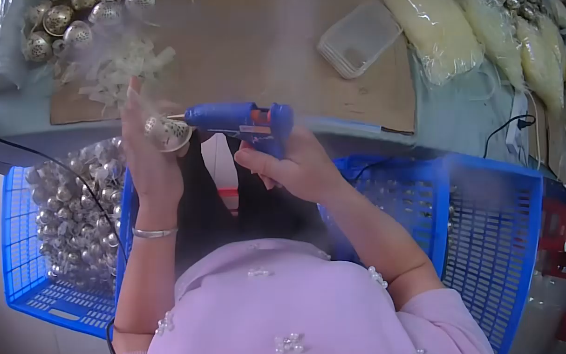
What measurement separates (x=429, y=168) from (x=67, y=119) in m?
0.62

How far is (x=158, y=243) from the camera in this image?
12.20 inches

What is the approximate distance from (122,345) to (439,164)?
22.23 inches

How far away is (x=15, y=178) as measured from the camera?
24.07 inches

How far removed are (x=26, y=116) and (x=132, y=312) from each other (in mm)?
354

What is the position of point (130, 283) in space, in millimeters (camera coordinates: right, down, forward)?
(-185, 130, 298)

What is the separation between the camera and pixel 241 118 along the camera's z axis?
245 millimetres

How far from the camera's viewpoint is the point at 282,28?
0.43 meters

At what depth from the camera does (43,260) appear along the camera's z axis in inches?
31.41

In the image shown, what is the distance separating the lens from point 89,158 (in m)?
0.71

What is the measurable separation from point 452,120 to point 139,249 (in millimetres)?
577

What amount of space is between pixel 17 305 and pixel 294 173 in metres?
1.02

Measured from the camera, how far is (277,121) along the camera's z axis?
0.25m

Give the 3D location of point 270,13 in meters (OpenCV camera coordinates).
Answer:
(-0.008, -0.271, 0.421)

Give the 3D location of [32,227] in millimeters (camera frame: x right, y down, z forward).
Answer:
(-890, 159, 726)

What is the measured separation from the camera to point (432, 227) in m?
0.47

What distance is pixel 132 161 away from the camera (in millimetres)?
277
